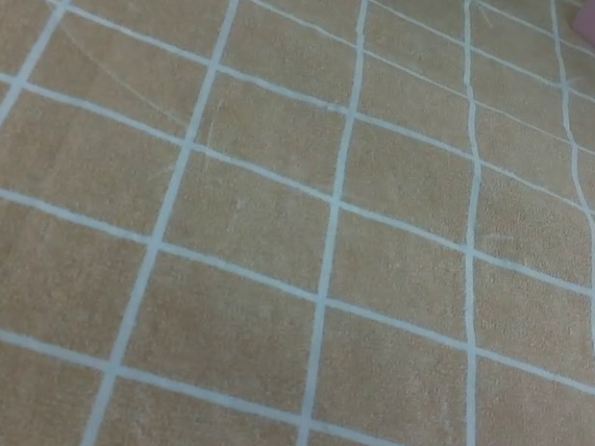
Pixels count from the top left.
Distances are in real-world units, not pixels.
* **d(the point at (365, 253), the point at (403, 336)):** 29 mm
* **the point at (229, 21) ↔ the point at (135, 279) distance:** 115 mm
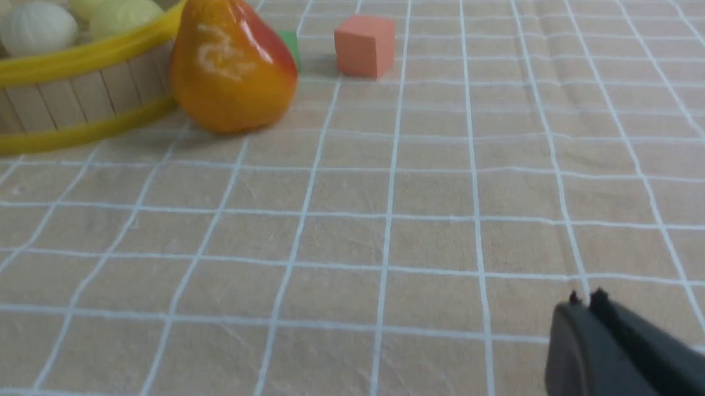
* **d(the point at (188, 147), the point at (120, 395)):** 189 mm
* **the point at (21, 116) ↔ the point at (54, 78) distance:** 38 mm
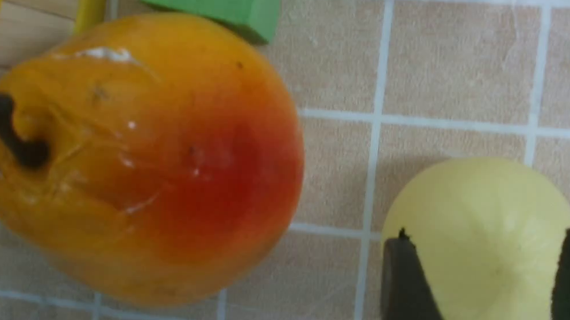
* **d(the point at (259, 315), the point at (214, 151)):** 98 mm
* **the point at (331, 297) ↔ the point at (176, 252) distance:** 87 mm
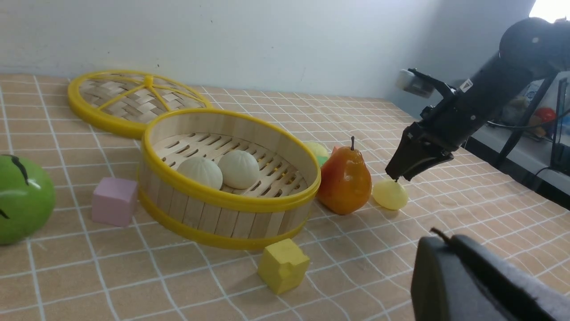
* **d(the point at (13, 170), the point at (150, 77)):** 362 mm
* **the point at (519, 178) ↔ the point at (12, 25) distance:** 1162 mm
